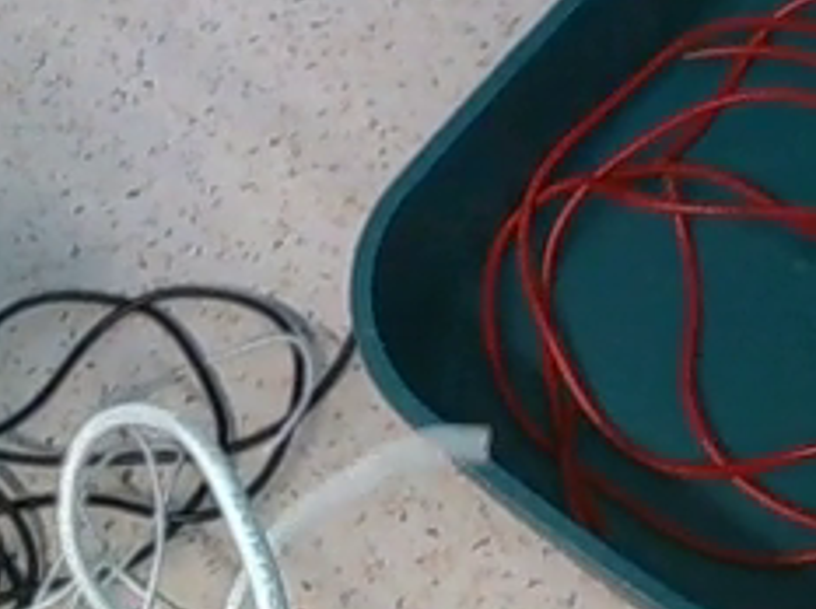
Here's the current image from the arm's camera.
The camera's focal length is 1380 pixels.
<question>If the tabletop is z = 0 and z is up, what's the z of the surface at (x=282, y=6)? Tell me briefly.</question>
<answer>It's 0 mm up.</answer>
